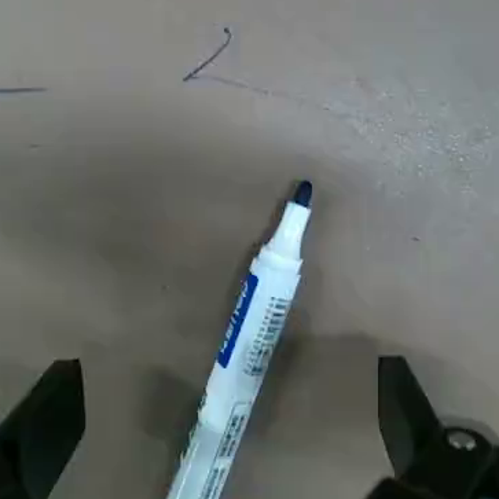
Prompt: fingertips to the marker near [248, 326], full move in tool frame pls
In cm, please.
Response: right by 0.4 cm, up by 1.2 cm, back by 0.0 cm

